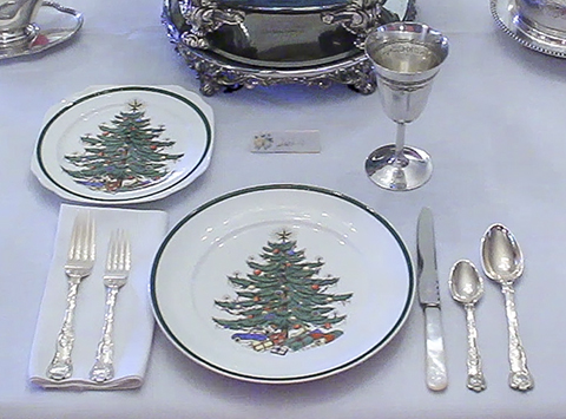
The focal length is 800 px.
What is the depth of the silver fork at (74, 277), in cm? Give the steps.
Edge pixels: (89, 212), (55, 380)
Actual span across the line of sight ≈ 13.6 cm
Span in pixels = √((89 − 55)² + (380 − 212)²) = 171 px
Depth = focal length × actual span / span in pixels = 800 × 13.6 / 171 = 63.6 cm
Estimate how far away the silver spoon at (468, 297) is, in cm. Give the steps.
Edge pixels: (465, 259), (468, 389)
Actual span across the line of sight ≈ 9.9 cm
Span in pixels = √((468 − 465)² + (389 − 259)²) = 130 px
Depth = focal length × actual span / span in pixels = 800 × 9.9 / 130 = 60.9 cm
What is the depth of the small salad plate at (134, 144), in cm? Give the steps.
Edge pixels: (33, 146), (214, 146)
Actual span across the line of sight ≈ 17.2 cm
Span in pixels = 214 − 33 = 181 px
Depth = focal length × actual span / span in pixels = 800 × 17.2 / 181 = 76.0 cm
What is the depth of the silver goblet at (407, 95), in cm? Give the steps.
Edge pixels: (407, 22), (406, 190)
Actual span across the line of sight ≈ 14.5 cm
Span in pixels = √((407 − 406)² + (190 − 22)²) = 168 px
Depth = focal length × actual span / span in pixels = 800 × 14.5 / 168 = 69.0 cm
